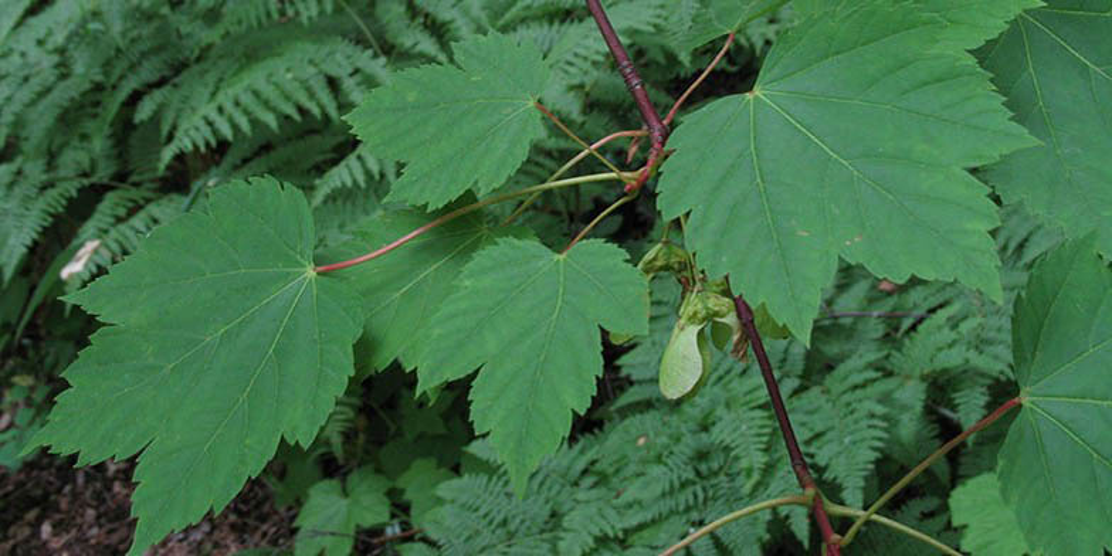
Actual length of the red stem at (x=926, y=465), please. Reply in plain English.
Roughly 63 mm at its longest.
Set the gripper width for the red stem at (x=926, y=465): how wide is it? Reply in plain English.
That'd be about 2 mm.
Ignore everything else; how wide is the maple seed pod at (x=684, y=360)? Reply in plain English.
I'd put it at 13 mm.
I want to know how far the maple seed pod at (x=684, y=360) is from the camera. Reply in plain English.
It's about 302 mm away.
